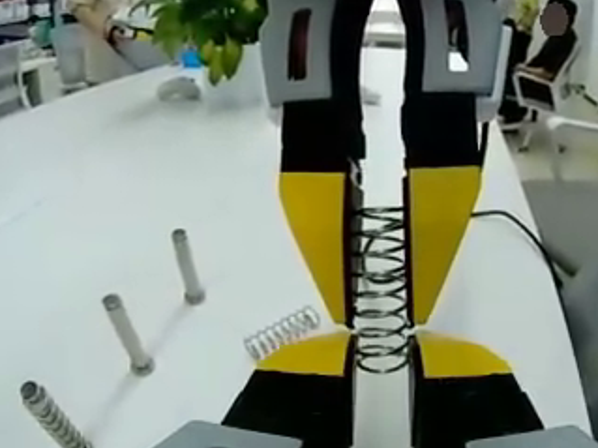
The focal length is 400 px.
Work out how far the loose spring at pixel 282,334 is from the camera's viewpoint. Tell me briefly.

About 0.251 m from the camera.

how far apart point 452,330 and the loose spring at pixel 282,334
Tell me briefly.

approx 0.112 m

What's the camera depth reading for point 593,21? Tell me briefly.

3.039 m.

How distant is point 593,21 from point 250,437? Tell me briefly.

About 4.901 m, straight-line.

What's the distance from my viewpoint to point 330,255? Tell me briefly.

Maybe 0.113 m.

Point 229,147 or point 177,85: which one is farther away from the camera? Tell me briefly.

My answer is point 177,85.

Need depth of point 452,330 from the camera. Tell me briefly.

I'd estimate 0.246 m.

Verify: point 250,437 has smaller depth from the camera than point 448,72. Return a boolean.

true

